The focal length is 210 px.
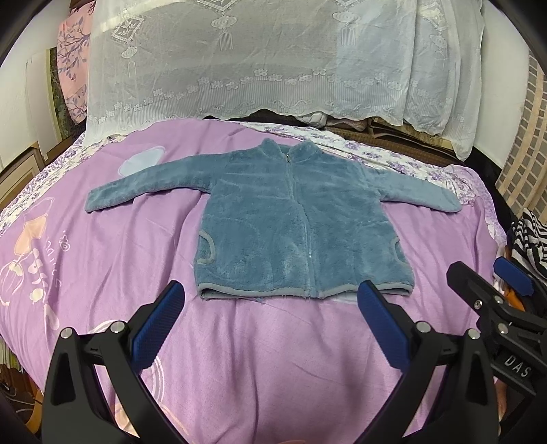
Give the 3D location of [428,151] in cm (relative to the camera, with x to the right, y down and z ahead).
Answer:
(68.4, -31.8, 69.0)

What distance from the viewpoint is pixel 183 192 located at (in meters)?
0.398

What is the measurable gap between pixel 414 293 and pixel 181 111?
100.3 cm

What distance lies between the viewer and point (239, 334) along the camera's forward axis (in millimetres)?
228

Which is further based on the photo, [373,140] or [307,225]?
[373,140]

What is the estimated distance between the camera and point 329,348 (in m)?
0.217

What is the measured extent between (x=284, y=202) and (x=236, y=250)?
13.6 cm

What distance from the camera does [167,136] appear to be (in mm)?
628

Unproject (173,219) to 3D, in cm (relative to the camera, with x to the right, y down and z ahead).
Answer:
(-17.2, -0.9, 34.3)

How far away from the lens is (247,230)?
0.334m

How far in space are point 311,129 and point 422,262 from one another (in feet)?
2.070

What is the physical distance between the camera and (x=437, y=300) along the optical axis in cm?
25.4

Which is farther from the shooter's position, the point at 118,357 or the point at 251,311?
the point at 251,311

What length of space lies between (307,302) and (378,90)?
29.95 inches

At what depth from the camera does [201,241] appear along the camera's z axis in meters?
0.320

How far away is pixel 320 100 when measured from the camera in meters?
0.687

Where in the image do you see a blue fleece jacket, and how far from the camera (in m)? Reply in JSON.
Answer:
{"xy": [293, 218], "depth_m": 0.351}
